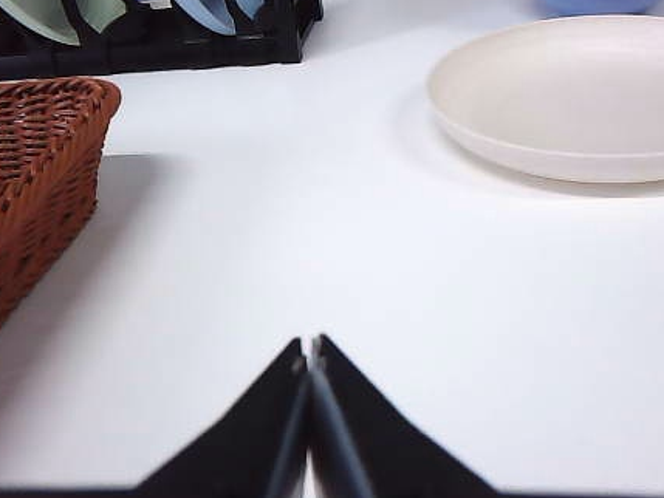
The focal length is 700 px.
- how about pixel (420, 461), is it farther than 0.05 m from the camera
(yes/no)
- yes
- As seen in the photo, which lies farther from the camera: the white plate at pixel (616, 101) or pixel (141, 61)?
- pixel (141, 61)
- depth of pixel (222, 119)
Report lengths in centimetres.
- 49.2 cm
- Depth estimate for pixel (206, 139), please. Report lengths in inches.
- 18.3 in
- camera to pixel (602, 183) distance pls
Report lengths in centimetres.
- 35.9 cm
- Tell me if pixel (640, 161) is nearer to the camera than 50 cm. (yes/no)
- yes
